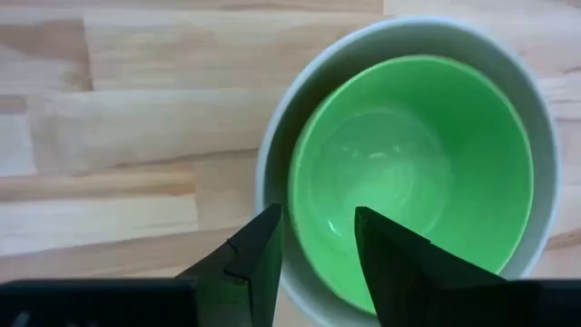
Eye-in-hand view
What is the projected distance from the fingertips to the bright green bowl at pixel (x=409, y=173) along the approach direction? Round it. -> Around 7 centimetres.
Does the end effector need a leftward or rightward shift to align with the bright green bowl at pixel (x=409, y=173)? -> Right.
